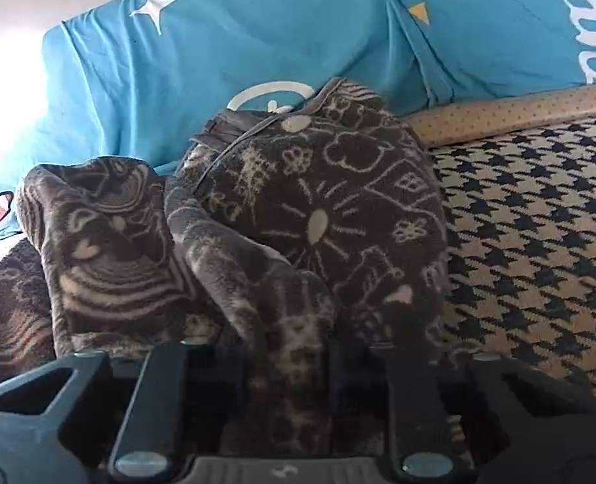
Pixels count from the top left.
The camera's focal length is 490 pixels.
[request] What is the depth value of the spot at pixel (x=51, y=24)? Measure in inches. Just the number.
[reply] 34.7
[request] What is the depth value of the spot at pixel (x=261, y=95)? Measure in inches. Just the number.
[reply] 14.9
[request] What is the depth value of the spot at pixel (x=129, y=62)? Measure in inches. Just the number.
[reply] 14.6
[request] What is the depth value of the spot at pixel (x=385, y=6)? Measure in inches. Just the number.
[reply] 13.3
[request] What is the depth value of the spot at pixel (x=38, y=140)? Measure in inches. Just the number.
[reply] 16.4
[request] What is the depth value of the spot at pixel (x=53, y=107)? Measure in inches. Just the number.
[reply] 15.7
